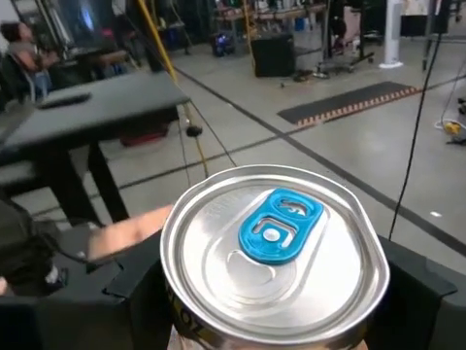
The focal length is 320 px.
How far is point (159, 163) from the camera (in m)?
2.767
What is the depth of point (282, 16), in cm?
442.3
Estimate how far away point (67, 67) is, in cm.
311.3
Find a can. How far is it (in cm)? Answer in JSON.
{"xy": [276, 266], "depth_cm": 9.1}
